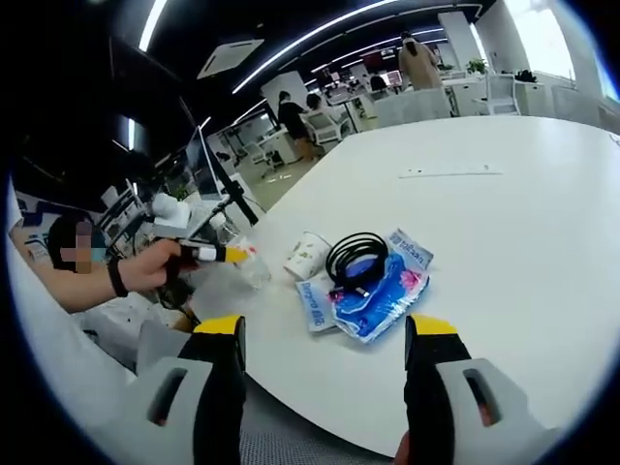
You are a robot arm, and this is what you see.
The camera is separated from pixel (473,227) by 28.8 cm.
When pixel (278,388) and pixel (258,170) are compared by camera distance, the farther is pixel (258,170).
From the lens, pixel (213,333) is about 8.0 cm away.
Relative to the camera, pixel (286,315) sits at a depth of 33.2 cm.
